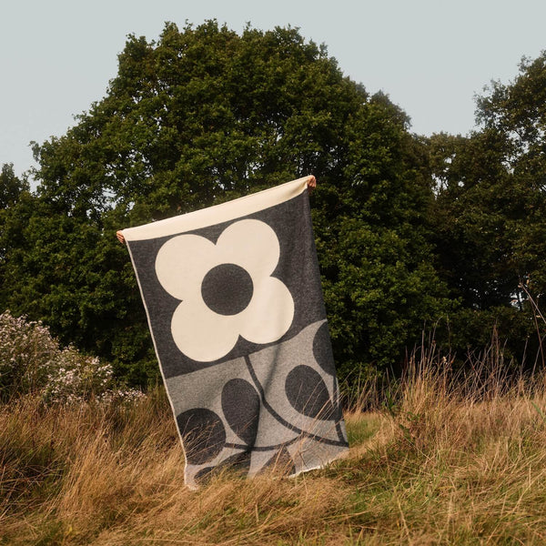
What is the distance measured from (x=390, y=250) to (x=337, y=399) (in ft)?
28.3

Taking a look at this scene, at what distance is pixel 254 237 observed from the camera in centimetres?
404

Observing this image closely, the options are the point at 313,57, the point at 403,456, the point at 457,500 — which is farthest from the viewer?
the point at 313,57

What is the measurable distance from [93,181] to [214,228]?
9659 millimetres

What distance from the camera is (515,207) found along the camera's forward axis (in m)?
15.5

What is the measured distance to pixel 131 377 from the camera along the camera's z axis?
12008 mm

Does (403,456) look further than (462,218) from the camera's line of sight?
No

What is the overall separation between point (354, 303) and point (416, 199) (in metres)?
4.56

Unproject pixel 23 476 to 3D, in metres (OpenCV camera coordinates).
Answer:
(-1.48, 1.20, 3.18)

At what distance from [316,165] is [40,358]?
8.80 meters

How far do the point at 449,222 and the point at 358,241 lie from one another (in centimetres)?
663

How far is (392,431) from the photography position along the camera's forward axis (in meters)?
3.67

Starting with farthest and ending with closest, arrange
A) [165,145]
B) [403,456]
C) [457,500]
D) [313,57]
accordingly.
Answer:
[313,57], [165,145], [403,456], [457,500]

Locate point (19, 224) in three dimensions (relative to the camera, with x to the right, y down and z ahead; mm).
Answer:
(-6742, -1295, 14305)

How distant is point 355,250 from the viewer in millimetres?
12062

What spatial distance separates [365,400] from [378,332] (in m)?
7.44

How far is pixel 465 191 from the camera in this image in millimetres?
17359

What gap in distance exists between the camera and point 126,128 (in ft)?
40.4

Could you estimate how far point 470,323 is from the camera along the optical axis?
14.7 meters

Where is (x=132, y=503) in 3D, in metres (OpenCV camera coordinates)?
(-0.76, 1.24, 2.89)

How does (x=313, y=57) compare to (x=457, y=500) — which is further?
(x=313, y=57)

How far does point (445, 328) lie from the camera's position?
1351cm

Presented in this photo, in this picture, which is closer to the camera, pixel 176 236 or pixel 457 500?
pixel 457 500
